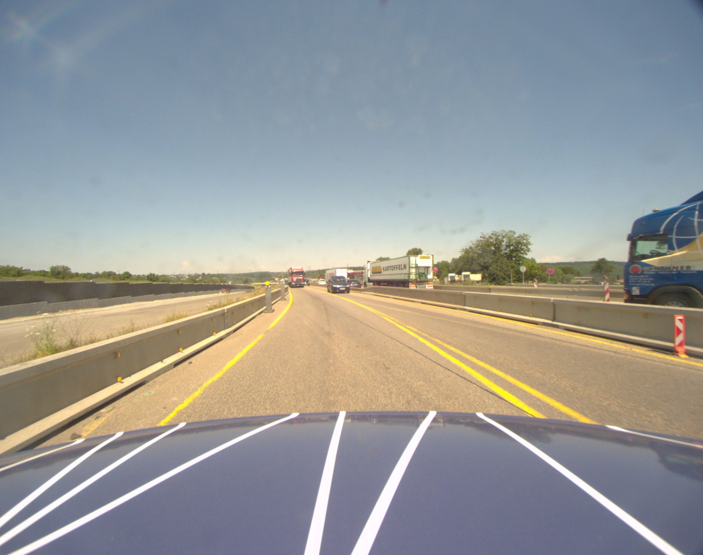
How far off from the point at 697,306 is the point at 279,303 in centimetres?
1786

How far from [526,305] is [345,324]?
5.63 metres

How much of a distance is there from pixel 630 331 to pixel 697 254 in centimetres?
536

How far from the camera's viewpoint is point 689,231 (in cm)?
804

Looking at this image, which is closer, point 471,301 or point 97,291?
point 471,301

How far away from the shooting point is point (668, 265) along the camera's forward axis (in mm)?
8483

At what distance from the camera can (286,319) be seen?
10909mm

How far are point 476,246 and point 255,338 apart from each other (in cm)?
7348

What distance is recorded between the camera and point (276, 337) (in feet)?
25.3

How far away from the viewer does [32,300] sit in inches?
1325

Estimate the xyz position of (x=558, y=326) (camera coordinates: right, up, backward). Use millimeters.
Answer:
(5392, -1277, -7131)

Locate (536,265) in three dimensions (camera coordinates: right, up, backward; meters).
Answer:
(47.08, 3.06, -69.46)

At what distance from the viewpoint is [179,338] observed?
204 inches

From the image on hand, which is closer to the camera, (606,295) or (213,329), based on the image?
(213,329)

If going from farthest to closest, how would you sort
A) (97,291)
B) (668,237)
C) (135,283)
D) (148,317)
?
(135,283) → (97,291) → (148,317) → (668,237)

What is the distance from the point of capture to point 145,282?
201 ft

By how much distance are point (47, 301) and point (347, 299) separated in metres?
44.9

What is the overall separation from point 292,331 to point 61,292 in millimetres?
50961

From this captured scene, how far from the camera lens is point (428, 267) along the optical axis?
24273 mm

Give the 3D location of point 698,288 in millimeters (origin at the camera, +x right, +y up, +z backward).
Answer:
(9724, -318, -7814)

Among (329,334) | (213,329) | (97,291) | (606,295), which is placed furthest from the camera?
(97,291)

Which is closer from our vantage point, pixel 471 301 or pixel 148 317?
pixel 471 301

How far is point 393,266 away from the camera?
28377 mm
